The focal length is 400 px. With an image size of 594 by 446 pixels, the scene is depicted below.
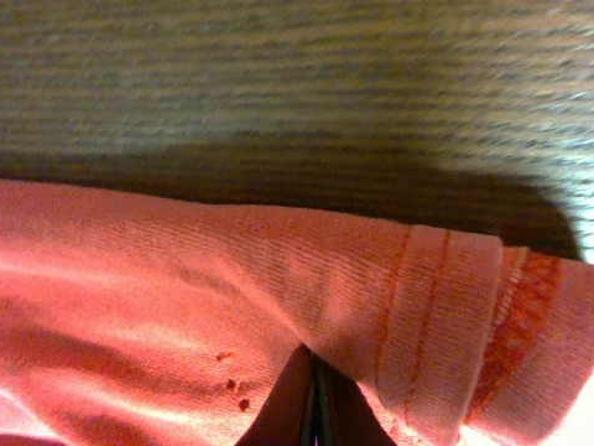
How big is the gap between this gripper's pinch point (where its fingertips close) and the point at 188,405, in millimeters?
35

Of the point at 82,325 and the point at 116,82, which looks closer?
the point at 116,82

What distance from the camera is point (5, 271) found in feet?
0.345

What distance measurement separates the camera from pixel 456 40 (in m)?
0.062

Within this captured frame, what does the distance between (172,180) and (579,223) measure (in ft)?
0.262

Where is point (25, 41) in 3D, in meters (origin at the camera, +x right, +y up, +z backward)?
(-0.056, 0.037, -0.084)

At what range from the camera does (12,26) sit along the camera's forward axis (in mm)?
84

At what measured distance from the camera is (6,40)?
0.085m

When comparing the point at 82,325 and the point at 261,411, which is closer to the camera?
the point at 261,411

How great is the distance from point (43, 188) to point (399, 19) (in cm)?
8.7

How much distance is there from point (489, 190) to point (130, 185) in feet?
0.248

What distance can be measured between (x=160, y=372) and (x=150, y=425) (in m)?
0.020

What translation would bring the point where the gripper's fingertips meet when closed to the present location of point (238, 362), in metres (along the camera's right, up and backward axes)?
(-0.018, 0.002, -0.001)

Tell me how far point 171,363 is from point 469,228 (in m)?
0.078

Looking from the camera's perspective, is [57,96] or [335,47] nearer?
[335,47]

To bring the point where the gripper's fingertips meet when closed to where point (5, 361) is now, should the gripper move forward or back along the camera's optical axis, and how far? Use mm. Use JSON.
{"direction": "forward", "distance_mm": 20}

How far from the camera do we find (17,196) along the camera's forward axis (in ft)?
0.320

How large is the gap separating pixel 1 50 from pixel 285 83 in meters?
0.063

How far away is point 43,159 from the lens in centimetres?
9.6

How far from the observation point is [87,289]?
10.0cm

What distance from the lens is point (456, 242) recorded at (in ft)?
0.228

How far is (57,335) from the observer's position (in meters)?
0.109

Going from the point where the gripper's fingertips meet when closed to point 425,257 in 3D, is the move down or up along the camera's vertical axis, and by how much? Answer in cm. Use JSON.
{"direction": "up", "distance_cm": 2.9}

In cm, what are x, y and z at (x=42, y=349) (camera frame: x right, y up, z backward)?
(-6.9, -3.4, -11.1)

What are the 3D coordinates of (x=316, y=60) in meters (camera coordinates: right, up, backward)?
(0.003, 0.028, -0.069)
